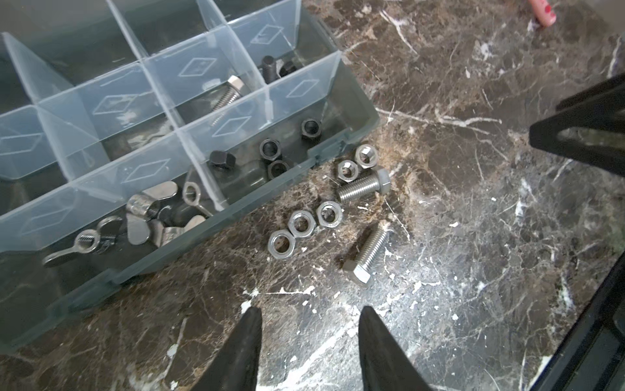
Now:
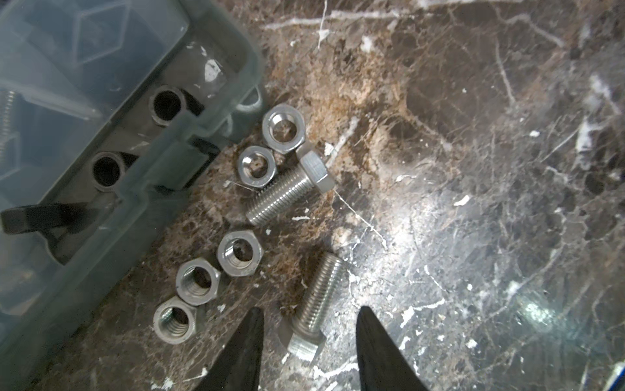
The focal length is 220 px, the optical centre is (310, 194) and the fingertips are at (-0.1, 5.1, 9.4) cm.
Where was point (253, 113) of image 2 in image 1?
[355, 143]
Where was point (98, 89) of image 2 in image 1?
[282, 109]
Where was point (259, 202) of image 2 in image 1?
[346, 188]
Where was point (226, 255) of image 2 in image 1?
[321, 214]
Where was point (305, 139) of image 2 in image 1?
[377, 164]
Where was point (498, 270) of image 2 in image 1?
[473, 272]
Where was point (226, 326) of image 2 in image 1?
[303, 262]
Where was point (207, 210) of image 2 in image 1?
[310, 188]
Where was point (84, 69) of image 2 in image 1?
[282, 99]
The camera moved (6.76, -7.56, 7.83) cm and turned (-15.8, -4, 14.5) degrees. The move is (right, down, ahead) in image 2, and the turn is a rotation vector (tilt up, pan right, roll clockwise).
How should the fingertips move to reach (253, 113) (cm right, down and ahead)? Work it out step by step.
In image 1: (355, 143)
Lens distortion: small
With the camera's turn undone = (355, 143) rotated by (15.8, 4, -14.5) degrees = (353, 58)
Shift in x = 353 − 253 = 100 px
Pixels from centre = 353 − 310 = 43 px
Depth = (focal length × move right − pixels from centre × move ahead) / shift = (220 × 6.76 − 43 × 7.83) / 100 = (1487.2 − 336.69) / 100 = 1150.51 / 100 = 11.5 cm
Right of the camera ≈ -3.0 cm
Down from the camera ≈ -4.0 cm
Offset = (right, down, depth) − fingertips = (-3.0, -4.0, 11.5) − (-0.1, 5.1, 9.4) = (-2.9, -9.1, 2.1) cm
Would closing now pinch that exact spot? no
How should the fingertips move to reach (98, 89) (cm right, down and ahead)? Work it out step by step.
In image 1: (282, 109)
Lens distortion: small
With the camera's turn undone = (282, 109) rotated by (15.8, 4, -14.5) degrees = (262, 41)
Shift in x = 262 − 98 = 164 px
Pixels from centre = 262 − 310 = -48 px
Depth = (focal length × move right − pixels from centre × move ahead) / shift = (220 × 6.76 − (-48) × 7.83) / 164 = (1487.2 − (-375.84)) / 164 = 1863.04 / 164 = 11.4 cm
Right of the camera ≈ -11.1 cm
Down from the camera ≈ -5.1 cm
Offset = (right, down, depth) − fingertips = (-11.1, -5.1, 11.4) − (-0.1, 5.1, 9.4) = (-11.0, -10.2, 2.0) cm
Would closing now pinch that exact spot? no
